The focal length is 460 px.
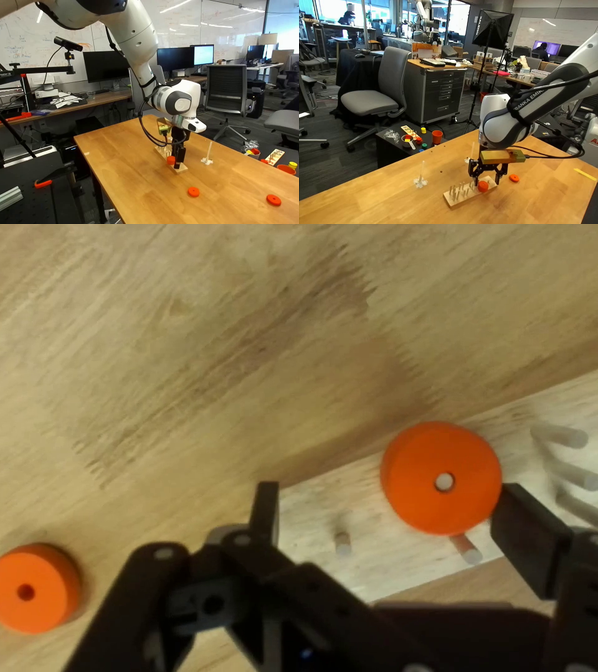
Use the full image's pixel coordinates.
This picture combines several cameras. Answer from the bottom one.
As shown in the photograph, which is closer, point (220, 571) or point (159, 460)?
point (220, 571)

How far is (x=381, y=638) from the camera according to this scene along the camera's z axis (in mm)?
76

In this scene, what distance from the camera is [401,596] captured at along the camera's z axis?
18.6 centimetres

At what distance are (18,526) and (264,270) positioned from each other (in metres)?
0.148

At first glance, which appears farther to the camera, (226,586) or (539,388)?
(539,388)

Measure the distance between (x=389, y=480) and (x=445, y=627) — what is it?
6.5 cm

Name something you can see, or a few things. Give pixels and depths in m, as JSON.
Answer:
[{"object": "short rod", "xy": [343, 543], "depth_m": 0.176}, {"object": "wooden rack", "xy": [362, 500], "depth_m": 0.180}]

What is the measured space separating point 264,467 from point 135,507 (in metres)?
0.057

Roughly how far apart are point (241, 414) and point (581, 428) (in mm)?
127

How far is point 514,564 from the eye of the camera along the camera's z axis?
147 millimetres

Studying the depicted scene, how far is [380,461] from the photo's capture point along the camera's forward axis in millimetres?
178

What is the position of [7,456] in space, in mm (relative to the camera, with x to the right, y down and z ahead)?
(-121, 4, 191)

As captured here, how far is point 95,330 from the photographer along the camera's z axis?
18.0 cm

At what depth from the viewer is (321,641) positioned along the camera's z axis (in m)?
0.080

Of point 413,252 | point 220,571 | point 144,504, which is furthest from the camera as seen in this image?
point 144,504

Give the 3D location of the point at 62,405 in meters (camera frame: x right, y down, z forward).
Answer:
(-0.096, -0.017, 0.186)

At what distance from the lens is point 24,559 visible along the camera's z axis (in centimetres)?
18.6

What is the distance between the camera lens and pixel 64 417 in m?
0.186
